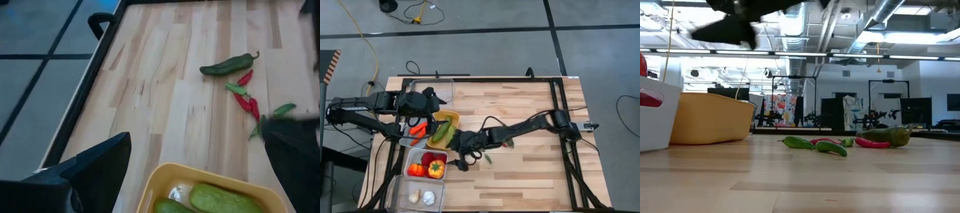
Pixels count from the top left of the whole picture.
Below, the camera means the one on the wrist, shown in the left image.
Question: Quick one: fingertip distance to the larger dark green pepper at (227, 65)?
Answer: about 38.1cm

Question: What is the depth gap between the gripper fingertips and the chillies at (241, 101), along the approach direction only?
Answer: about 30.9cm

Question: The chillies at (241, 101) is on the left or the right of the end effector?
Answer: right

